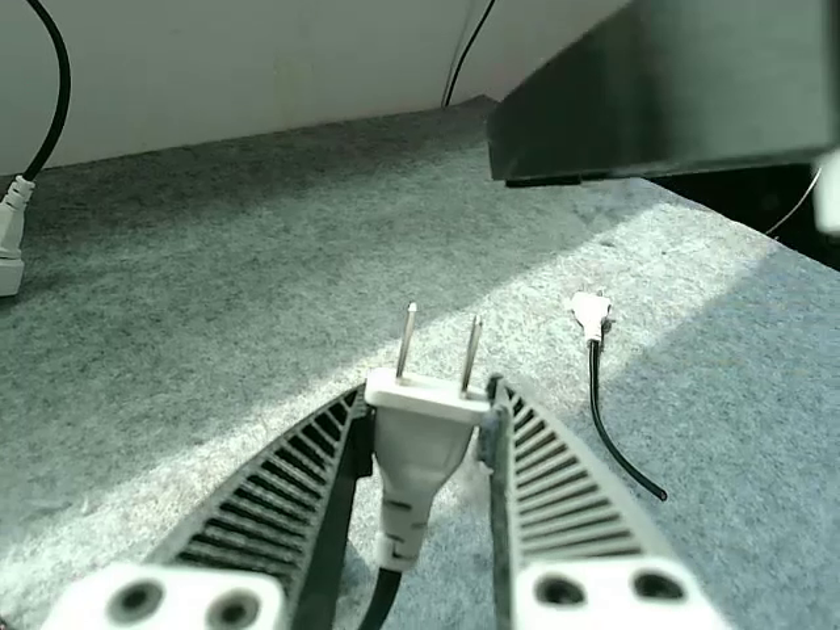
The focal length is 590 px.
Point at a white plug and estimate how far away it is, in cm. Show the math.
Location: (16, 200)
Edge pixels: (3, 296), (20, 176)
Span in the image = √((20 - 3)² + (296 - 176)²) = 121 px
Physical span ≈ 6.0 cm
Depth = focal length × physical span / span in the image = 590 × 6.0 / 121 = 29.3 cm
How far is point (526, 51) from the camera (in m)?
0.715
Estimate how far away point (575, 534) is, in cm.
8.6
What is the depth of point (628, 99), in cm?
7.8
